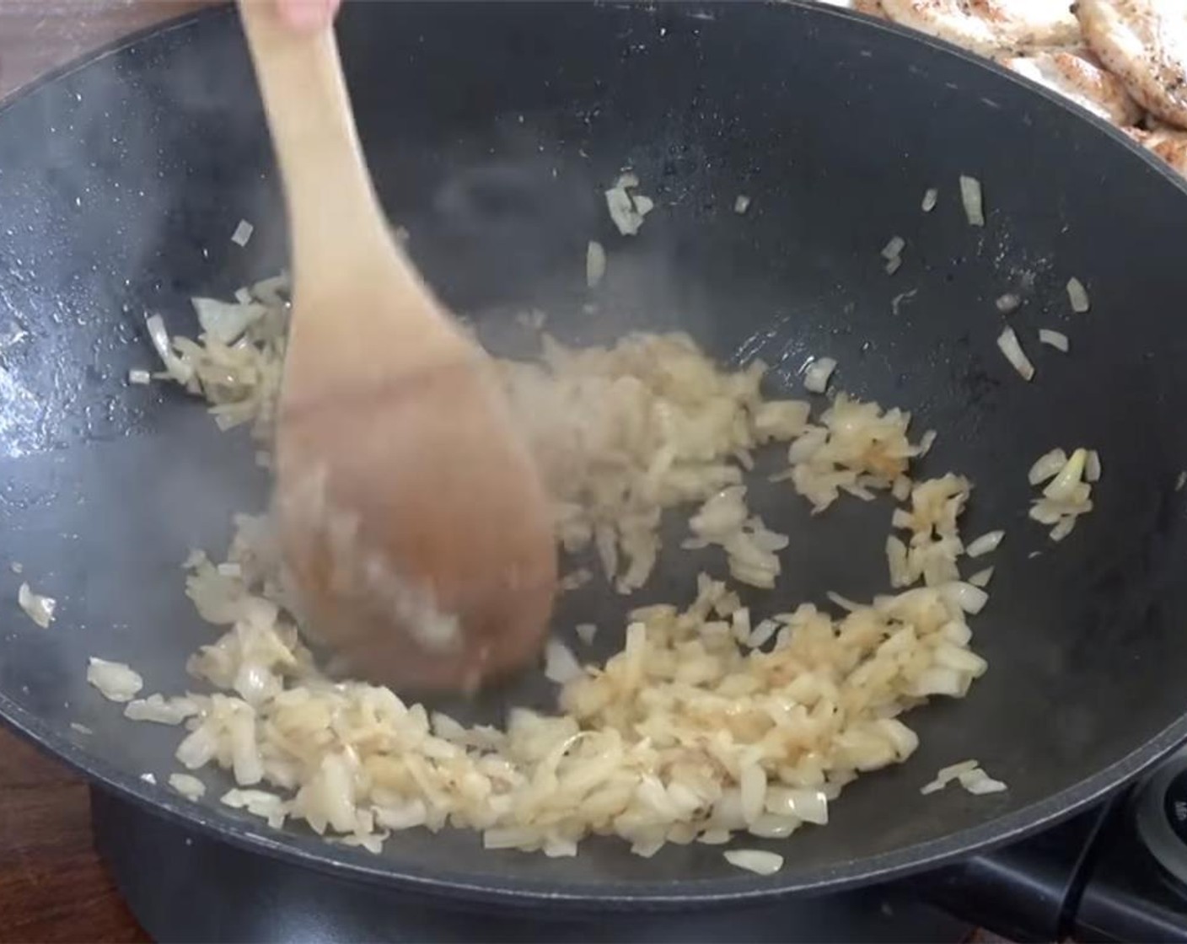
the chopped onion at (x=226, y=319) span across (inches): 0.4
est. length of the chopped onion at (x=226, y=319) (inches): 0.6
